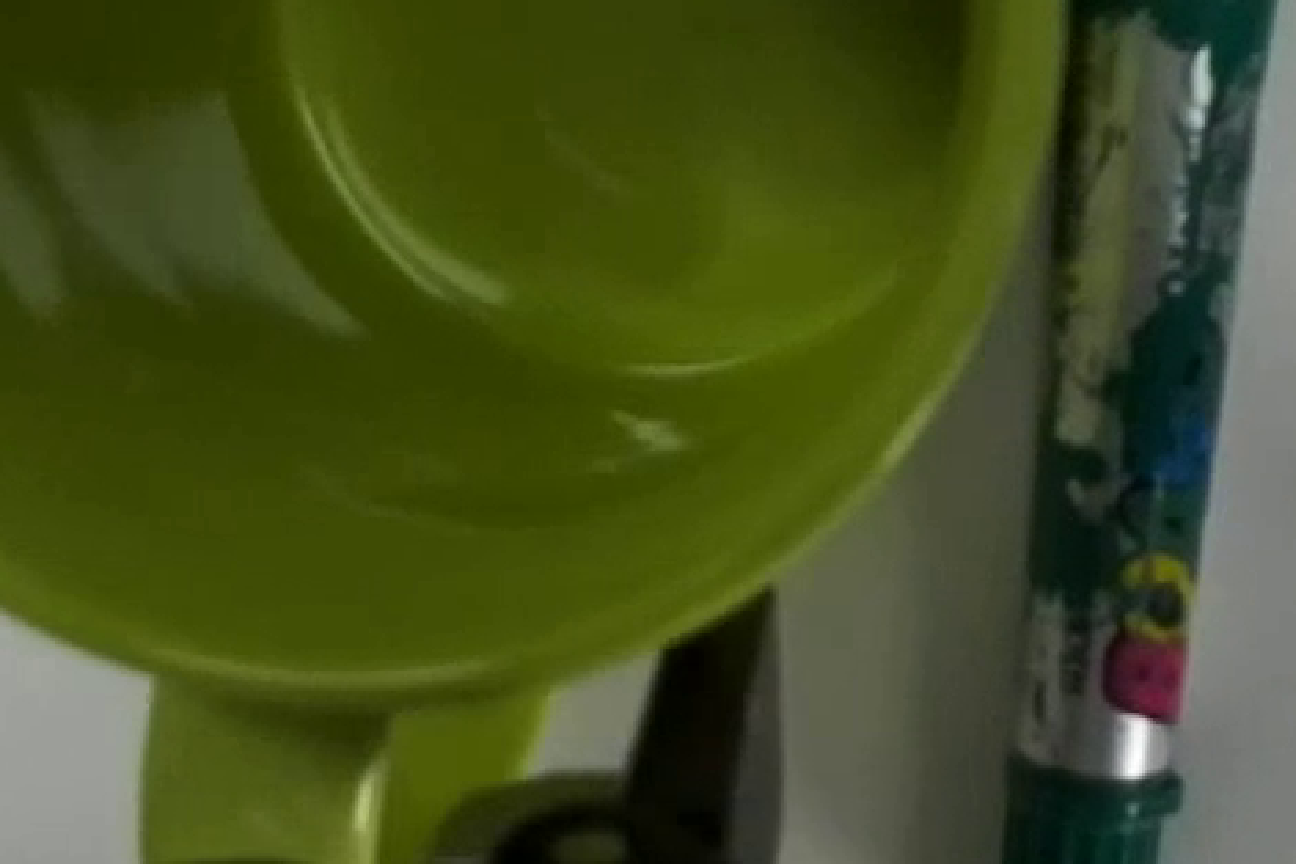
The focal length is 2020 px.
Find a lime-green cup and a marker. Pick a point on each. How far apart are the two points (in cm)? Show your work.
Lime-green cup: at (367, 75), depth ≈ 20.4 cm
Marker: at (1140, 350), depth ≈ 19.6 cm
Offset across the image ≈ 8.2 cm
Depth offset = 20.4 - 19.6 = 0.8 cm
Total distance = √(offset across the image² + depth offset²) = √(8.2² + 0.8²) = 8.2 cm
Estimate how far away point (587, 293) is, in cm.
20.6
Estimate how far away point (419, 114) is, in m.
0.205
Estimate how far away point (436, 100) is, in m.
0.205
